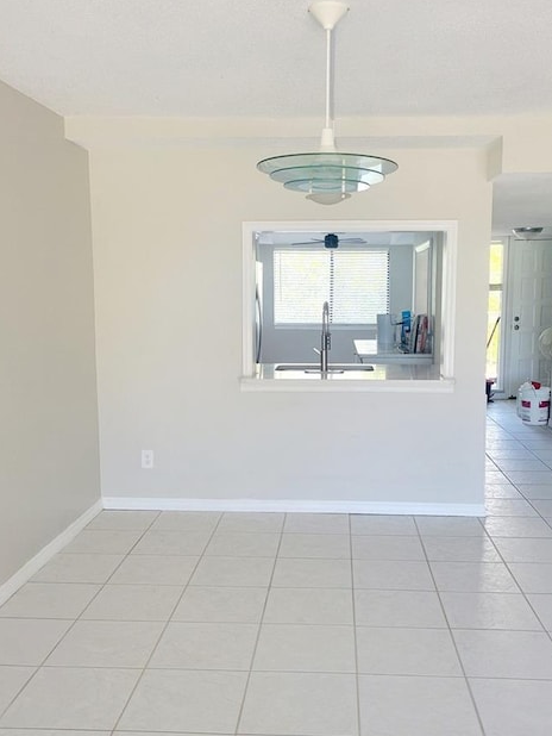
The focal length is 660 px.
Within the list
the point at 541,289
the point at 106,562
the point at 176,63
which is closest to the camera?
the point at 176,63

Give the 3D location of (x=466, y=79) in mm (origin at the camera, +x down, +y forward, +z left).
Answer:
(-1259, 2895, -836)

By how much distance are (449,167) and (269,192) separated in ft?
3.52

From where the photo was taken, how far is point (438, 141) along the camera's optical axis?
3653 mm

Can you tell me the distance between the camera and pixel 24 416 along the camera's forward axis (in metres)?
3.22

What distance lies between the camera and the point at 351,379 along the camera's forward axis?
4.14 metres

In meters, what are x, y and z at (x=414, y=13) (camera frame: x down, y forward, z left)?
(-1.20, 2.26, -0.47)

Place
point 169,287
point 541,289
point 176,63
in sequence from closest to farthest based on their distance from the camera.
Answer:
point 176,63 < point 169,287 < point 541,289

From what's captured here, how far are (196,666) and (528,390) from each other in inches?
216

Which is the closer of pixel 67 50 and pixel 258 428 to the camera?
pixel 67 50

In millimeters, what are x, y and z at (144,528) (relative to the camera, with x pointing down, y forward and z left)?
(952, 3940, 778)

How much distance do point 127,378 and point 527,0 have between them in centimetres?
296

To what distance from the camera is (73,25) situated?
244cm

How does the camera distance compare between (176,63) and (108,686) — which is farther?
(176,63)

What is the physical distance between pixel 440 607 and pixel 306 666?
77 centimetres

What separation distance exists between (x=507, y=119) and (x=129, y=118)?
203 centimetres

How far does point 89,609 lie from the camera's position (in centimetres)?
295

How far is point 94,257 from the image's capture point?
4.11 meters

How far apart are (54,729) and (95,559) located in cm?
140

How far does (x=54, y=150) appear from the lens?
11.7 ft

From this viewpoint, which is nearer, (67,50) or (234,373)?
(67,50)

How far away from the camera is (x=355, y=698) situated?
224 centimetres

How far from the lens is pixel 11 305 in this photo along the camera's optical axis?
122 inches
